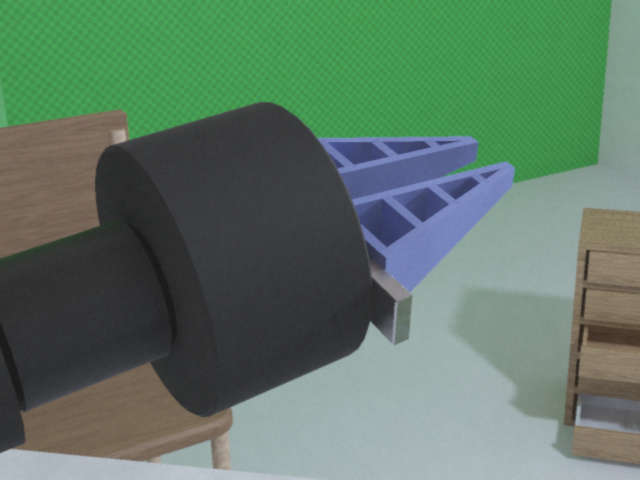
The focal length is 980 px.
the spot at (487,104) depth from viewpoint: 359 cm
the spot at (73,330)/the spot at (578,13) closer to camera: The spot at (73,330)
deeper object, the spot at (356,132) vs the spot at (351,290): The spot at (356,132)
